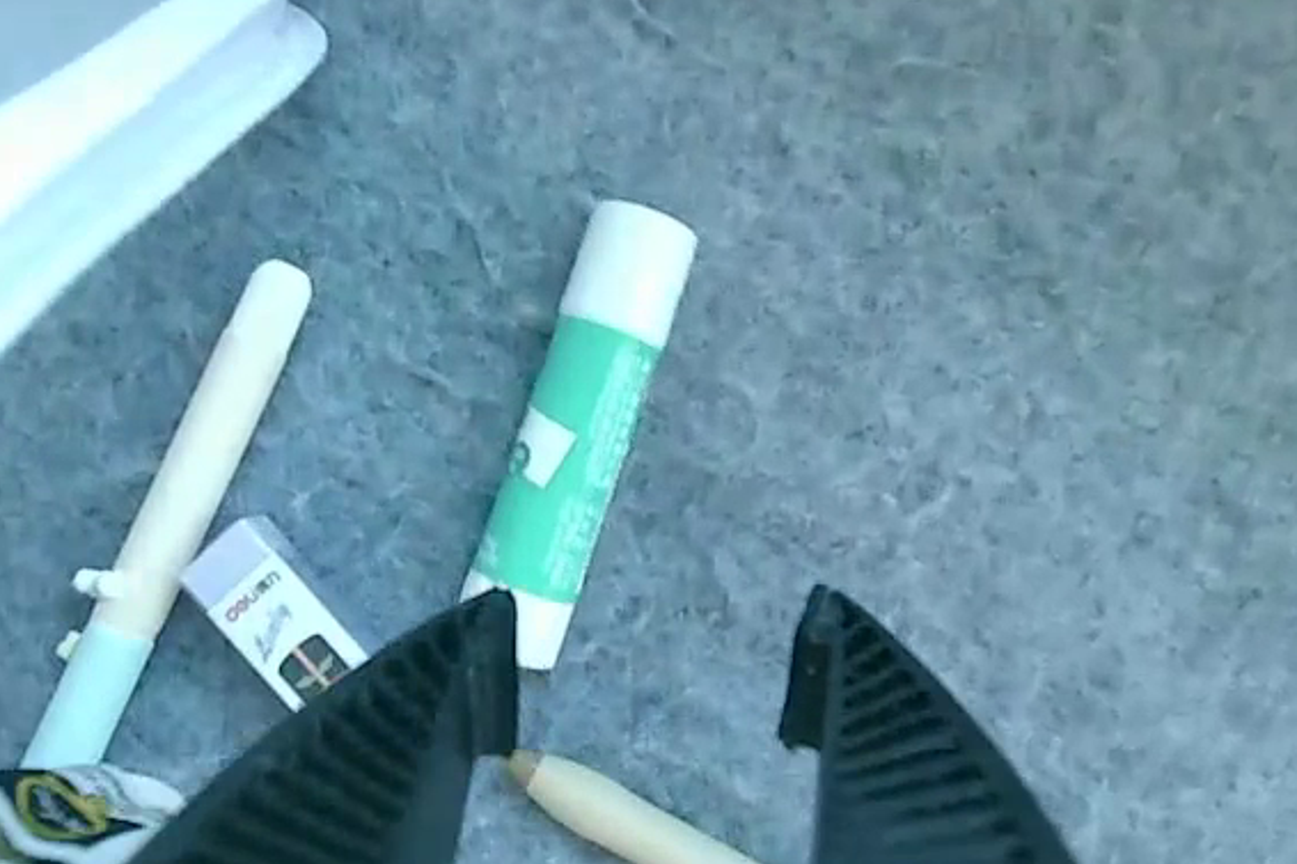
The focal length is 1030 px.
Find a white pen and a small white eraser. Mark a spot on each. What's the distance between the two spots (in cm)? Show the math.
White pen: at (177, 491), depth ≈ 18.6 cm
Small white eraser: at (269, 613), depth ≈ 18.0 cm
Difference in the image plane ≈ 2.8 cm
Depth difference = 18.6 − 18.0 = 0.6 cm
Total distance = √(difference in the image plane² + depth difference²) = √(2.8² + 0.6²) = 2.9 cm
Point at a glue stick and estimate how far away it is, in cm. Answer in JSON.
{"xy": [576, 445], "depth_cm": 17.8}
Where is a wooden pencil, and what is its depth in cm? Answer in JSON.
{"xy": [667, 844], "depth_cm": 18.6}
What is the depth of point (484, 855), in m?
0.192
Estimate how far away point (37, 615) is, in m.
0.194
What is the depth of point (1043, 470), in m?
0.199
